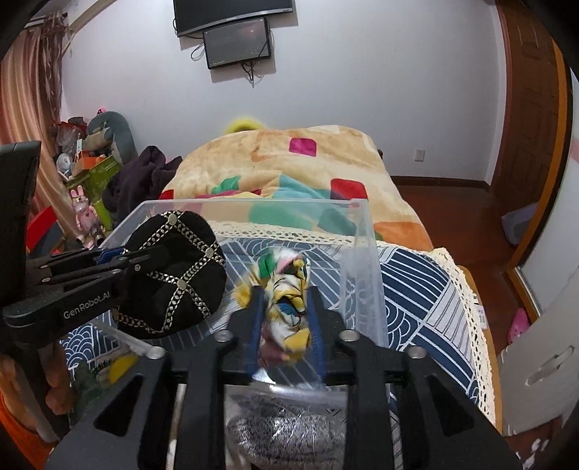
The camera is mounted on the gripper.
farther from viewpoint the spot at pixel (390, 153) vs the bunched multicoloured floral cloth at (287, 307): The spot at pixel (390, 153).
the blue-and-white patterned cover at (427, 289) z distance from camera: 17.5 centimeters.
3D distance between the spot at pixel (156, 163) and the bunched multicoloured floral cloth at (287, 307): 80.7 centimeters.
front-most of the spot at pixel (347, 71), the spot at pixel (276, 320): The spot at pixel (276, 320).
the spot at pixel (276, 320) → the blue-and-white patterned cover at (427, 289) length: 15.4 centimeters.
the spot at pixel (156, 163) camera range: 69.1 centimeters.
